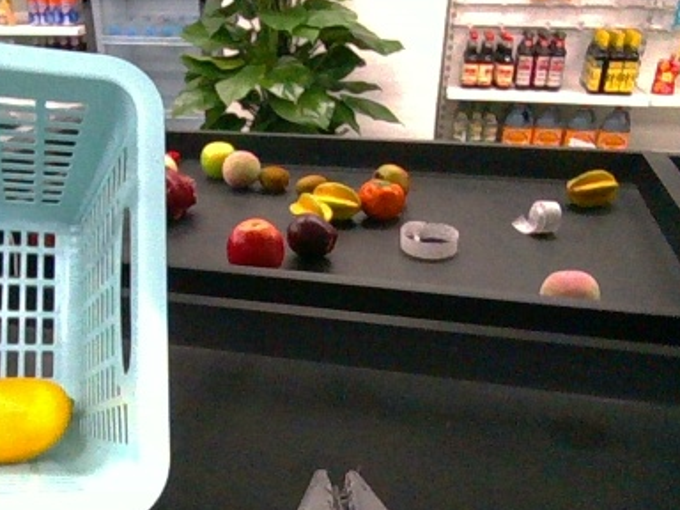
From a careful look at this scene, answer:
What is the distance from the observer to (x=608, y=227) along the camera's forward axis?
132.1 centimetres

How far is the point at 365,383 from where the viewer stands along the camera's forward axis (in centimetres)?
86.9

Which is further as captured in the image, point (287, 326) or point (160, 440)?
point (287, 326)

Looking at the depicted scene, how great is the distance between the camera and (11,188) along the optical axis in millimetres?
527

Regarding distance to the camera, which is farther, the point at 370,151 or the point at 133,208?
the point at 370,151

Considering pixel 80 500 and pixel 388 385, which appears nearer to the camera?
pixel 80 500

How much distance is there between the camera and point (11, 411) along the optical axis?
46.9 centimetres

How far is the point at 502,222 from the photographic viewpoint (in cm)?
134.0

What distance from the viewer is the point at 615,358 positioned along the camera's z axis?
84.8cm

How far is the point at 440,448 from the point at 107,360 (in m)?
0.428

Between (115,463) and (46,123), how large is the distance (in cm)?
22.6

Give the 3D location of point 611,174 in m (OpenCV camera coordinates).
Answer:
(0.550, -0.160, 1.532)

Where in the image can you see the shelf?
[473,275]

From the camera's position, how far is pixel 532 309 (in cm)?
94.0

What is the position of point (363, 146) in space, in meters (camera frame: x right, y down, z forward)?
(0.048, -0.236, 1.602)

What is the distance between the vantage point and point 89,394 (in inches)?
19.89

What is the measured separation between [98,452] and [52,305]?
0.163 metres

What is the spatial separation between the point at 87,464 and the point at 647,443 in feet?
1.987
